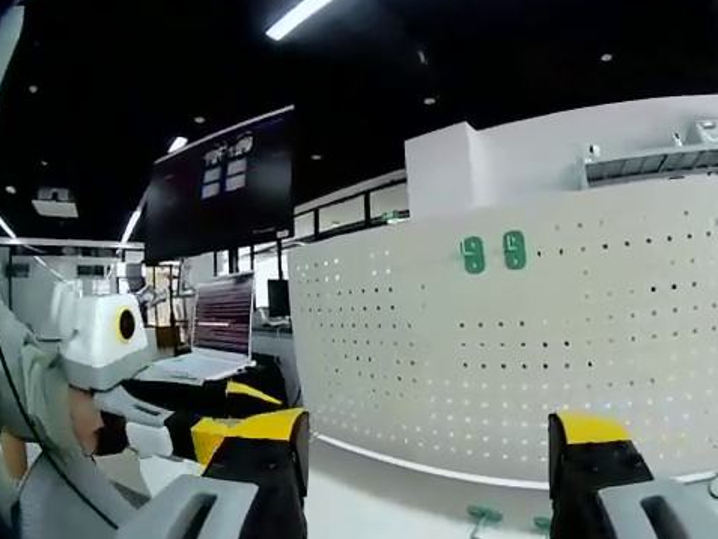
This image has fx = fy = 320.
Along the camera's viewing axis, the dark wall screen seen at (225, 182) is 79.7 cm out.
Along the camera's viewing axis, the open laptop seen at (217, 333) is 87.0 cm out.
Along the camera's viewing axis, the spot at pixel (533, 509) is 25.3 cm out.
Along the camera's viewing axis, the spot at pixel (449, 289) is 38.4 cm out.
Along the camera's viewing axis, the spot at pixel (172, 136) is 275.7 cm out.
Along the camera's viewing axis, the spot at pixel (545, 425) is 29.7 cm out.
